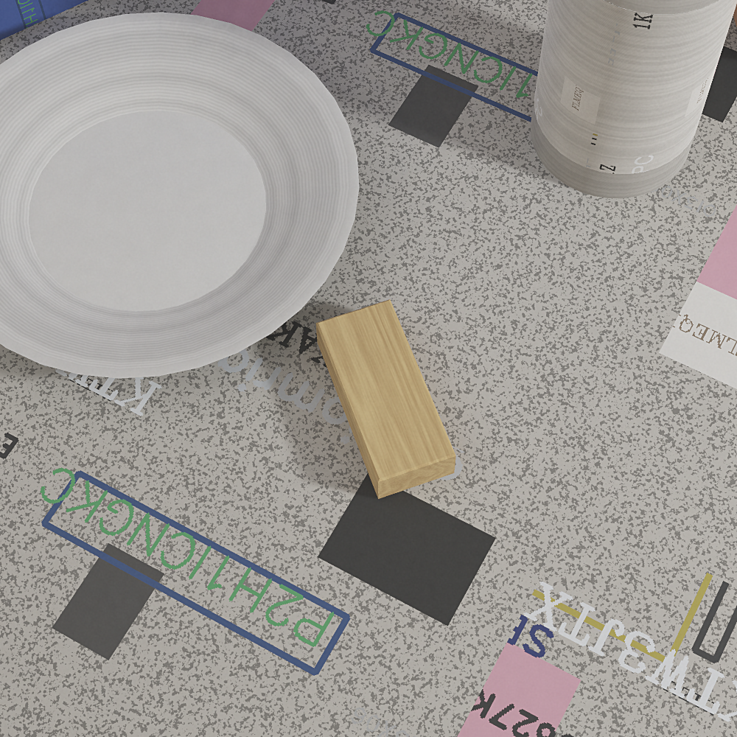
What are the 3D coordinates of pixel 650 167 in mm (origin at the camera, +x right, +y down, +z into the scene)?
(95, -67, 495)

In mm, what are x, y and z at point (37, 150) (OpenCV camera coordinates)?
(-115, -76, 513)

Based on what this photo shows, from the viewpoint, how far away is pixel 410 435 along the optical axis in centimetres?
45.3

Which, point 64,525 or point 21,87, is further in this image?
point 21,87

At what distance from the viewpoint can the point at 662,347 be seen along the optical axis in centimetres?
48.3

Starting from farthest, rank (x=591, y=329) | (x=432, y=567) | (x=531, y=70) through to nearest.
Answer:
(x=531, y=70), (x=591, y=329), (x=432, y=567)

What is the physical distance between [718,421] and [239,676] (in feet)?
0.561

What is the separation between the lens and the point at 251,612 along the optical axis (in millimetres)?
444

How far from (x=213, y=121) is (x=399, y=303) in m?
0.097

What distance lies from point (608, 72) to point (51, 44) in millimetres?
198

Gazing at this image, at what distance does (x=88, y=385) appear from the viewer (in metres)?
0.479

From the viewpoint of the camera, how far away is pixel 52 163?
1.684 ft

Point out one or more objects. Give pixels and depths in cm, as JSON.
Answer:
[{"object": "plate", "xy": [163, 193], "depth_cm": 50.7}]

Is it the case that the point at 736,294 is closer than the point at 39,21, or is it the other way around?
the point at 736,294

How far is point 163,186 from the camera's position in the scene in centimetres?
50.8

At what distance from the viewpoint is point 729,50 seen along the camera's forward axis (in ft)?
1.764

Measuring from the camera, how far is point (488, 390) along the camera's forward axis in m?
0.477

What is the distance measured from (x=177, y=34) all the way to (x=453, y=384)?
0.532 ft
